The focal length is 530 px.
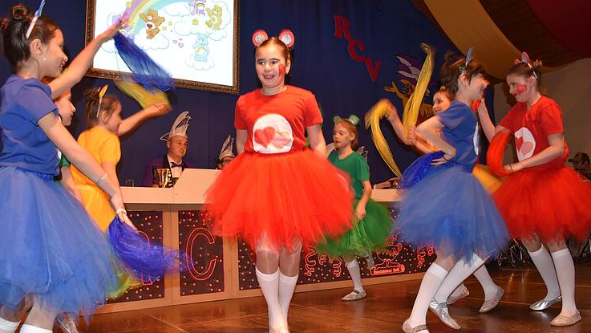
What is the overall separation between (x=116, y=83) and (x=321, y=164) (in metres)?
3.23

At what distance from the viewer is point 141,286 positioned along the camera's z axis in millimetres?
3802

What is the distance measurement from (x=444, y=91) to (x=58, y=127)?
224 centimetres

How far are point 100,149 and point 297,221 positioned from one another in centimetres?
131

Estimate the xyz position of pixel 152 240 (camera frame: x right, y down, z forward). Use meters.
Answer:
(-1.05, 0.54, 3.89)

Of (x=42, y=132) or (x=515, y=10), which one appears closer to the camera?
(x=42, y=132)

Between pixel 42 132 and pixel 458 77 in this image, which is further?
pixel 458 77

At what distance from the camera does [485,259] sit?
2915mm

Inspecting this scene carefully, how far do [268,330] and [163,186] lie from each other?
5.60 feet

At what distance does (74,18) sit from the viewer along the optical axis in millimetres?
5027

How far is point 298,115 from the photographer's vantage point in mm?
2626

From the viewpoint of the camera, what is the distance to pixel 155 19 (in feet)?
17.4

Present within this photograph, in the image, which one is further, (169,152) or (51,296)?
(169,152)

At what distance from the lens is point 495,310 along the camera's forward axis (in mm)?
3340

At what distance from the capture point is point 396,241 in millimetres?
5178

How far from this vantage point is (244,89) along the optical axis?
19.6ft

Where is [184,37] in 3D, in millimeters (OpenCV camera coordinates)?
(-1154, -1337, 5452)

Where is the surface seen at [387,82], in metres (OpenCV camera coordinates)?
(1.27, -1.16, 7.28)

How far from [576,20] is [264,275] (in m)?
5.36

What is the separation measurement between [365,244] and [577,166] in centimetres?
484

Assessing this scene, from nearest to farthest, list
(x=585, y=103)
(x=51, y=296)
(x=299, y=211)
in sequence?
(x=51, y=296) → (x=299, y=211) → (x=585, y=103)

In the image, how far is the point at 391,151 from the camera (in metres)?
7.24

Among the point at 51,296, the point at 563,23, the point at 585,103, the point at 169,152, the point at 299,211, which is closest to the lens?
the point at 51,296
